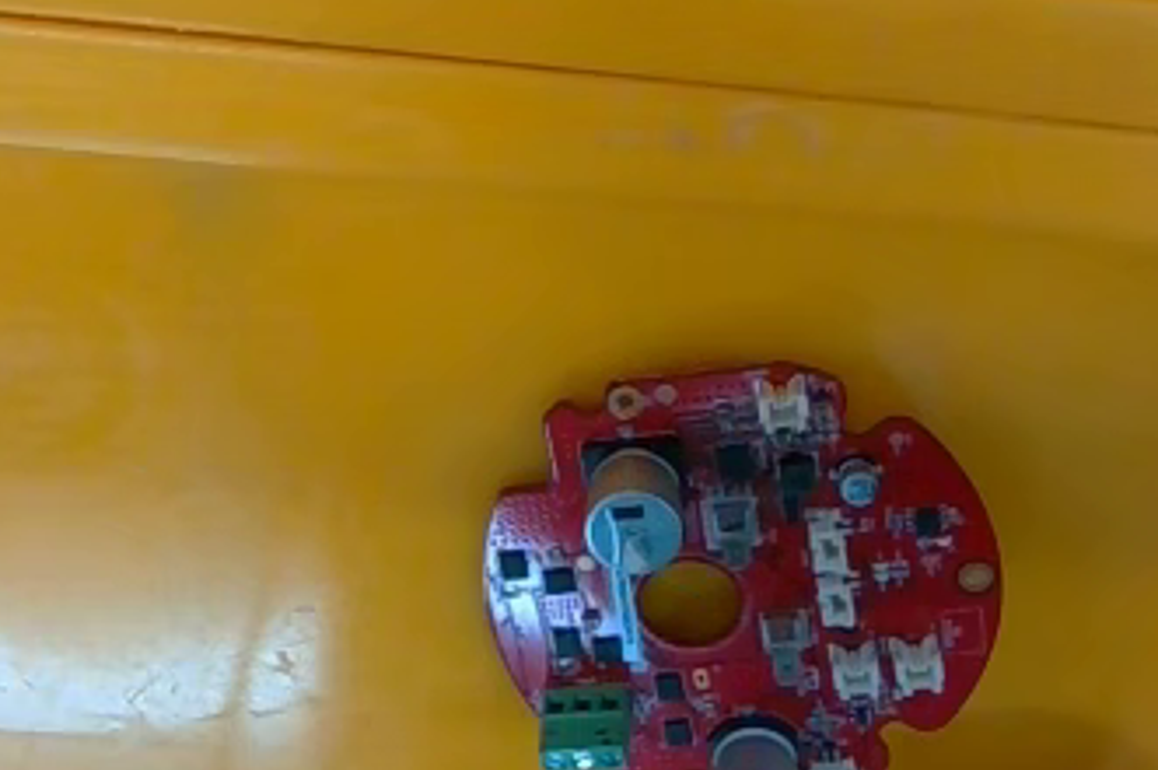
Q1. Grasp planning: width of the circuit board near 855,586?
A1. 90 mm

Q2. Along the viewing direction, how far away is the circuit board near 855,586?
A2. 242 mm

